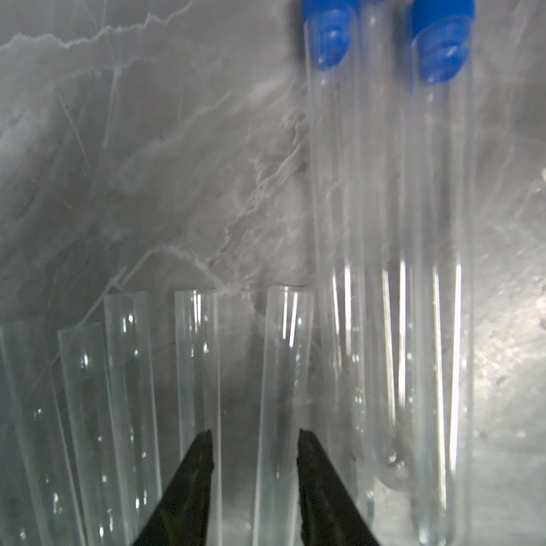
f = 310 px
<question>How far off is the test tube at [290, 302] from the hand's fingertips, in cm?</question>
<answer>4.4 centimetres away.</answer>
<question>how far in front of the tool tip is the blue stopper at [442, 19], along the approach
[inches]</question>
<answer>Looks like 1.5 inches.</answer>
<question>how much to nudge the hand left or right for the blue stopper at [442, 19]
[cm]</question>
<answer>Roughly 4.7 centimetres right.</answer>
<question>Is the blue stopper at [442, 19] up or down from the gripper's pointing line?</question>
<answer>Move up.</answer>
